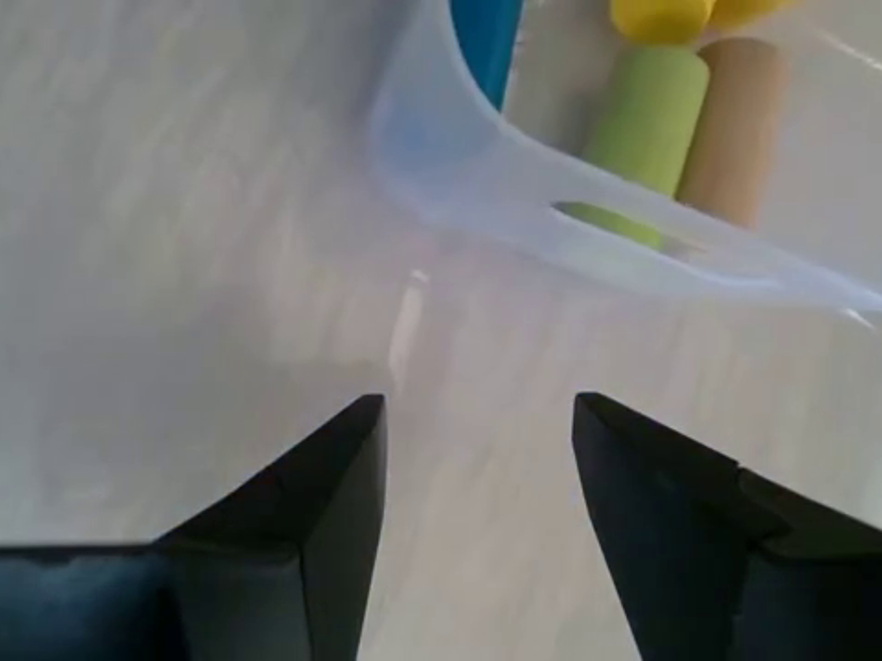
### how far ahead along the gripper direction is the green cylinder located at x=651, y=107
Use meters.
0.085 meters

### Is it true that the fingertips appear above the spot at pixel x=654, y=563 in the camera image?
yes

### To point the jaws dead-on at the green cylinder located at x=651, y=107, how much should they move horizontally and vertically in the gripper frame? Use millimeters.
56 millimeters right, 56 millimeters up

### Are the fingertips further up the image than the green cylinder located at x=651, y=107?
no

